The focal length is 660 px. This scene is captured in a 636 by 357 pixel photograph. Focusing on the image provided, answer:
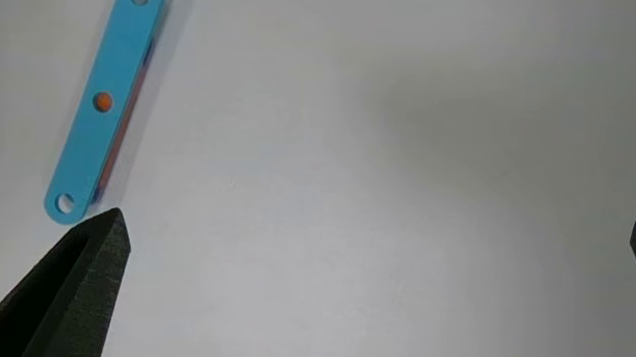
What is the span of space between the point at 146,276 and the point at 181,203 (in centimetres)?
4.0

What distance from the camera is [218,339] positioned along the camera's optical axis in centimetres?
31.3

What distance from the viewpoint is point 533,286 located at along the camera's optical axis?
0.291m

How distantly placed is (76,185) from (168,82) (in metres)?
0.064

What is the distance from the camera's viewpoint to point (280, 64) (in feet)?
1.003

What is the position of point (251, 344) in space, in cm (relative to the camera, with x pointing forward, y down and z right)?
(31.1, 8.0, -3.2)

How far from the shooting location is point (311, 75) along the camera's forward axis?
0.304 meters

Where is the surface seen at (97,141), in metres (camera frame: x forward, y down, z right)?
(0.306, -0.016, -0.100)

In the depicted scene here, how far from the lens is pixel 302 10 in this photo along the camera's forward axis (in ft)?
0.997

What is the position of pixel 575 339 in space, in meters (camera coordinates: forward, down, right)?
(0.289, 0.072, 0.116)

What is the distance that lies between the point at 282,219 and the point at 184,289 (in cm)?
5.9

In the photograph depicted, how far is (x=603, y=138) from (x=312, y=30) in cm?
13.6

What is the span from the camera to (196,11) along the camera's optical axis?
0.311m

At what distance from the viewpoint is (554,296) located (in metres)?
0.290

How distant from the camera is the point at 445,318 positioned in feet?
0.974

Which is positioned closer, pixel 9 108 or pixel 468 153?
pixel 468 153

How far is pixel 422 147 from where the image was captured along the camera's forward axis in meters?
0.297

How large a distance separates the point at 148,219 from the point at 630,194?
22.0 cm

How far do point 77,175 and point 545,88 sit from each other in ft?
0.699

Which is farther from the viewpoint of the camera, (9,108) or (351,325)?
(9,108)
